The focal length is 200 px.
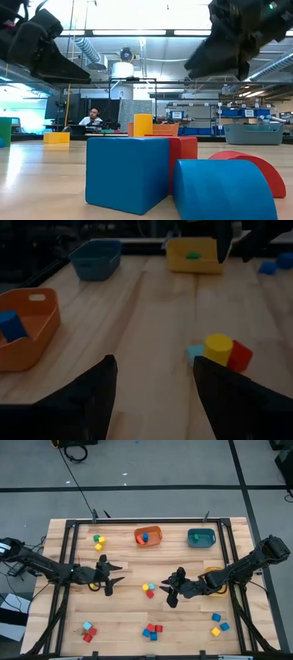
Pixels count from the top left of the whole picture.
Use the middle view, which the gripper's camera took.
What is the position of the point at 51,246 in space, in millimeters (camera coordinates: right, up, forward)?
(-984, 871, 2018)

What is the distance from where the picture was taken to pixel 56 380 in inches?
10.24

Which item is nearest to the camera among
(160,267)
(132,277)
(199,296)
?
(199,296)

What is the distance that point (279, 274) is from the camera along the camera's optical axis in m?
0.468

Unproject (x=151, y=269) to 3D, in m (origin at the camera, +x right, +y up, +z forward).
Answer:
(0.014, 0.162, 0.530)

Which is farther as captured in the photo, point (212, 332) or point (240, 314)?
point (240, 314)

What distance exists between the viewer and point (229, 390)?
0.243 ft

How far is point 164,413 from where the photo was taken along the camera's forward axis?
218mm

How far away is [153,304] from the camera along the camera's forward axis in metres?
0.393

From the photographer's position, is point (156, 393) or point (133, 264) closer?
point (156, 393)

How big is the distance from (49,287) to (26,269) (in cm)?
227.3

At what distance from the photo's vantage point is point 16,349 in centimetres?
24.8

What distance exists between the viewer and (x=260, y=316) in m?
0.346

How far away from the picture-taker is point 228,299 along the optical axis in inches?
15.51

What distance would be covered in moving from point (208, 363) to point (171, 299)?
0.319 meters

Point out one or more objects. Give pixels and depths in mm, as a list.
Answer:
- blue cylinder (10, 325): 273 mm

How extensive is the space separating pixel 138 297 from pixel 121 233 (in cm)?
316.9

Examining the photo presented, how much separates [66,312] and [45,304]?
4.5 centimetres
